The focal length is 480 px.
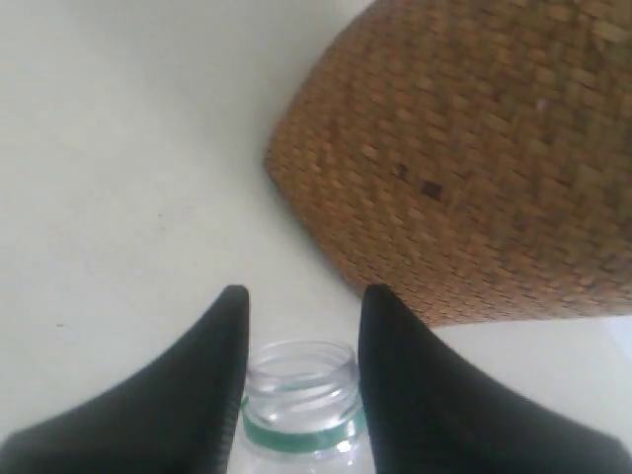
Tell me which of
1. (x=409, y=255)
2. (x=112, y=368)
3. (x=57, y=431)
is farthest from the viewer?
(x=409, y=255)

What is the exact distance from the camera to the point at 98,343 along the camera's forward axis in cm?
20.6

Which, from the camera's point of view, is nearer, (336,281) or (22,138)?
(22,138)

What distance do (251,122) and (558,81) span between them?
176 mm

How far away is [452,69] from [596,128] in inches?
2.25

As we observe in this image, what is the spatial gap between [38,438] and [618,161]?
0.182 m

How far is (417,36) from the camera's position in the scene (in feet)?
0.680

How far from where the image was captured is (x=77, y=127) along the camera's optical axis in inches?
8.85

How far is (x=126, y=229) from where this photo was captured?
0.744ft

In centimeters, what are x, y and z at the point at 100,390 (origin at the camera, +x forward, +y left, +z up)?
(20.2, 8.8, -7.2)

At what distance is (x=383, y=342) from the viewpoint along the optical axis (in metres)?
0.103

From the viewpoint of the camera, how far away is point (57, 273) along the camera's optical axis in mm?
203

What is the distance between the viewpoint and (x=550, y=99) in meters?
0.174

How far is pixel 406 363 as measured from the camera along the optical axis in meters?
0.088

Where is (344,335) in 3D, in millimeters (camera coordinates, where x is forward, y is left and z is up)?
(298, -18, -74)

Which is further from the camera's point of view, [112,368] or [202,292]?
[202,292]

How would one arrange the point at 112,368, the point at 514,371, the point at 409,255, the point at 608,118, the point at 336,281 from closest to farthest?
the point at 608,118, the point at 112,368, the point at 409,255, the point at 336,281, the point at 514,371

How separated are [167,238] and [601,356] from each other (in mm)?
532

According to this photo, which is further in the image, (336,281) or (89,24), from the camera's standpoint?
(336,281)

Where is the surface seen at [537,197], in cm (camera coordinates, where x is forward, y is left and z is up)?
(19.0, -8.7, 0.7)

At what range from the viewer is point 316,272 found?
298 millimetres

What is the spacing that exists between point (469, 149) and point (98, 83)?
17.6 centimetres

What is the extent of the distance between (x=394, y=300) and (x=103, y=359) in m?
0.147
